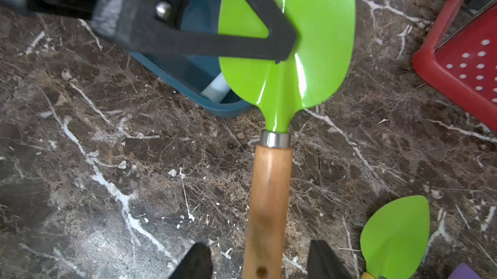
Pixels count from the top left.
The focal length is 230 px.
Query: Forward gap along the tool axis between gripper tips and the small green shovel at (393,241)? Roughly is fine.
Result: ~13 cm
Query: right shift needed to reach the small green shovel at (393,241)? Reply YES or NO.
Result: YES
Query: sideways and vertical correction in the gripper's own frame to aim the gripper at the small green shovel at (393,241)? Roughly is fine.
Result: right by 16 cm, down by 15 cm
